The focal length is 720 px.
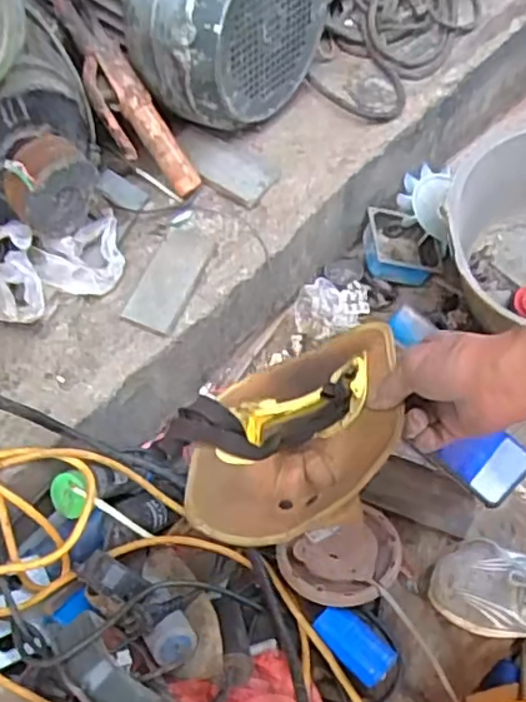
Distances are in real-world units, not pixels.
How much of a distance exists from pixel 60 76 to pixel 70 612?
0.597 metres

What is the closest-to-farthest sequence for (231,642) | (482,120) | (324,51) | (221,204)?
(231,642), (221,204), (324,51), (482,120)

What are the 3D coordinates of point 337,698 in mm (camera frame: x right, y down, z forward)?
(87, 402, 768)

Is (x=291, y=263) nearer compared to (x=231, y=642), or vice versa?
(x=231, y=642)

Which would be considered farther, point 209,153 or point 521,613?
point 209,153

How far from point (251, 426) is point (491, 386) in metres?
0.258

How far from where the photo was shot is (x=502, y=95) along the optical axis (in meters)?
1.246

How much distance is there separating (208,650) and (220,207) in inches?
22.31

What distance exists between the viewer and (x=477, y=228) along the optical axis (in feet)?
3.691

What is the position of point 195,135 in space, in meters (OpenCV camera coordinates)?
(-0.088, -0.271, 1.009)

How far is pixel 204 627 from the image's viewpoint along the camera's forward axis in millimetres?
746

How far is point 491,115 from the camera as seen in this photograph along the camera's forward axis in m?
1.270

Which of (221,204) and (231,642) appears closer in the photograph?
(231,642)

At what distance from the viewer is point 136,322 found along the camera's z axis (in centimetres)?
89.5

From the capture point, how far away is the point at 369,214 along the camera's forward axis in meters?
1.102

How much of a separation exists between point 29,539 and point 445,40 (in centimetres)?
90.0

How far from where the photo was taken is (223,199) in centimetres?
99.0

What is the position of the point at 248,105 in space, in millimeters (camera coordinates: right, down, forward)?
(-19, -299, 984)

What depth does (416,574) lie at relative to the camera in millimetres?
871

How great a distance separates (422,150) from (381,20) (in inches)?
7.17

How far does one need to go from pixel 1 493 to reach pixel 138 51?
0.550 m

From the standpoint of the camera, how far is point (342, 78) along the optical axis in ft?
3.593

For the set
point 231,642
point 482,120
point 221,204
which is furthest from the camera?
point 482,120
